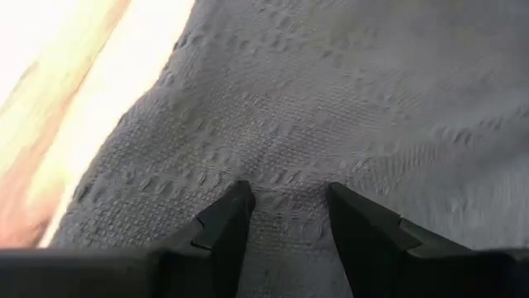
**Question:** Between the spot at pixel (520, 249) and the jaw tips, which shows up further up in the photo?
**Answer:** the jaw tips

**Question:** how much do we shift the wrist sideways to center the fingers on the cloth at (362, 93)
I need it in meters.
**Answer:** 0.036 meters to the right

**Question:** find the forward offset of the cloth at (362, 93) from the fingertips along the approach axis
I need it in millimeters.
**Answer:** ~34 millimeters

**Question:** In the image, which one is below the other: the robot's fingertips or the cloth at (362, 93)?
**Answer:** the robot's fingertips

